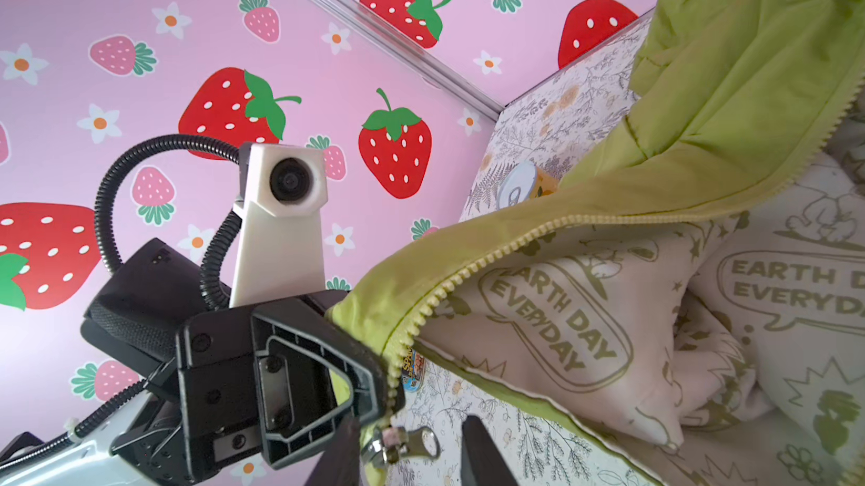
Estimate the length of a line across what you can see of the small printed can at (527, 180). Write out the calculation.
Physical size ≈ 7.3 cm
Endpoints: (498, 189), (549, 174)
Size in the image = sqrt((549 - 498)^2 + (189 - 174)^2) = 53 px
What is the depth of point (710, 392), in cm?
16.9
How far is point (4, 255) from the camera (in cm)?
56.6
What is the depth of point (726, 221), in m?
0.203
